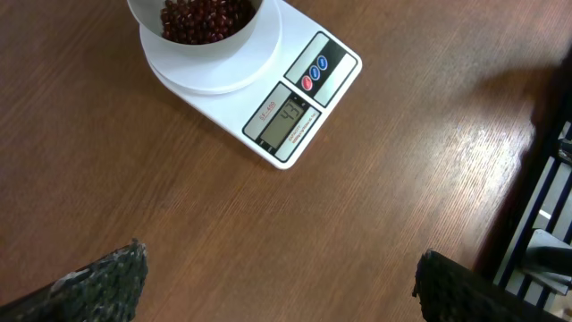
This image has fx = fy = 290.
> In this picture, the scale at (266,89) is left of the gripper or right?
left
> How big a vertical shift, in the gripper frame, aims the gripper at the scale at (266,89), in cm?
0.7 up
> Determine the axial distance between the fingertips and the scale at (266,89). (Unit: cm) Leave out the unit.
23.0
